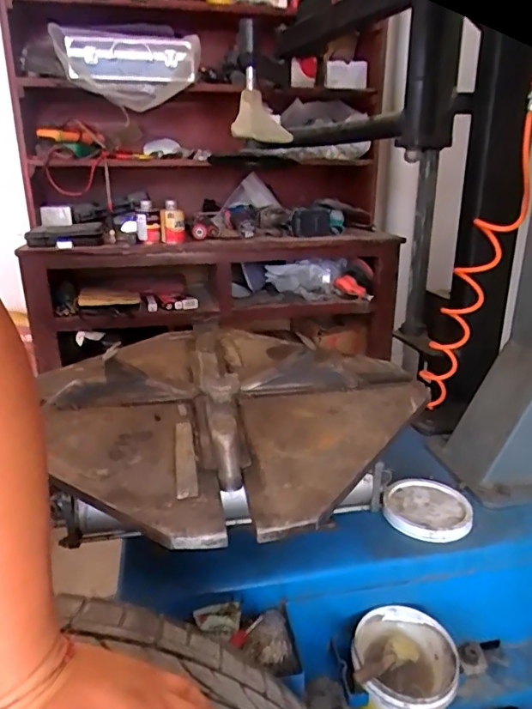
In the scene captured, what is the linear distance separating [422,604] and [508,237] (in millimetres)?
592

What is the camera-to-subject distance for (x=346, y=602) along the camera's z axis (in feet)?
2.149

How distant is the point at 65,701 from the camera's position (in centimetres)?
29.6

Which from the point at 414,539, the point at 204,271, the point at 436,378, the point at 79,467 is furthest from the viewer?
the point at 204,271

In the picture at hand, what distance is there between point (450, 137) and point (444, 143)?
0.015 metres

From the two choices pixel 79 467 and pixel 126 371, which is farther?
pixel 126 371

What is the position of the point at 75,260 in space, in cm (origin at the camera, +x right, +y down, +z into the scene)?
(-48.4, -23.8, 129.3)

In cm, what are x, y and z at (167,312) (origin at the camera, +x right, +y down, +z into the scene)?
(-27.8, -11.8, 144.5)

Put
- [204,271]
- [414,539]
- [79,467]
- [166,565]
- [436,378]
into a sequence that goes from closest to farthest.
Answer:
[79,467] → [166,565] → [414,539] → [436,378] → [204,271]

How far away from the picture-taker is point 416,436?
94.6 centimetres

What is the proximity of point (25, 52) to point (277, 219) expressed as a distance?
0.825 meters

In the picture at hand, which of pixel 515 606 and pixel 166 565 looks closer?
pixel 166 565

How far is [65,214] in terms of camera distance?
154.7 centimetres

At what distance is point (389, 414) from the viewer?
2.140ft

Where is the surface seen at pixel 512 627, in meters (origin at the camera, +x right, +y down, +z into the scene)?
(0.358, 0.397, 0.740)

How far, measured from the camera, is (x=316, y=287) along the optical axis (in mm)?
1547

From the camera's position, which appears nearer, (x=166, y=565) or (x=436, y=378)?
(x=166, y=565)

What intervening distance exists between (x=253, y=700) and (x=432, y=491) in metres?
0.453

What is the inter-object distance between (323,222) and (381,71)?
616 mm

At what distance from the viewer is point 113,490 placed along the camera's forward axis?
49.2 centimetres

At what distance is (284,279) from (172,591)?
3.708ft

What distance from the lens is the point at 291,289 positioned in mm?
1608

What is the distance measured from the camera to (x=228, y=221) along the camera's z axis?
1.584 metres
